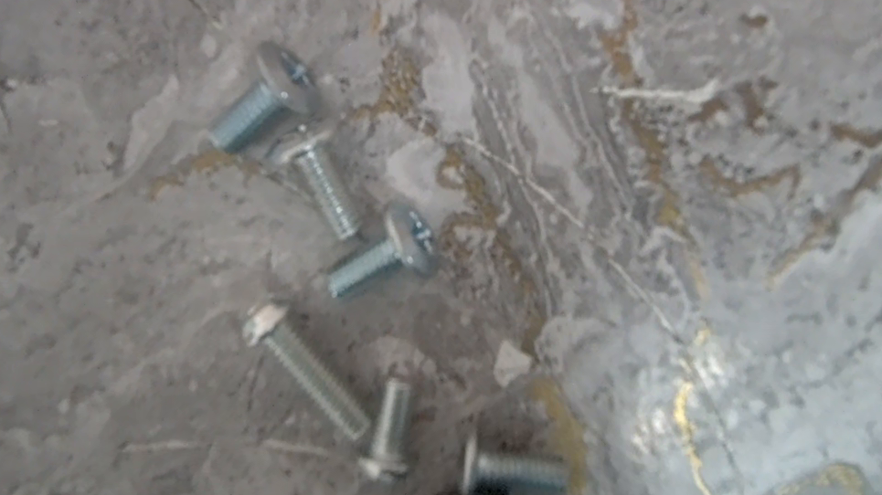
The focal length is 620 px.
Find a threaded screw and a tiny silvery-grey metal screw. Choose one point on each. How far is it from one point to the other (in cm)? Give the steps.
Threaded screw: pixel (493, 471), depth ≈ 9.1 cm
Tiny silvery-grey metal screw: pixel (267, 327), depth ≈ 8.3 cm
Offset across the image ≈ 3.8 cm
Depth offset = 9.1 − 8.3 = 0.8 cm
Total distance = √(offset across the image² + depth offset²) = √(3.8² + 0.8²) = 3.9 cm
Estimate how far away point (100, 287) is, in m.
0.089
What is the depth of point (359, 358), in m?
0.091
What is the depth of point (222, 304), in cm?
9.0
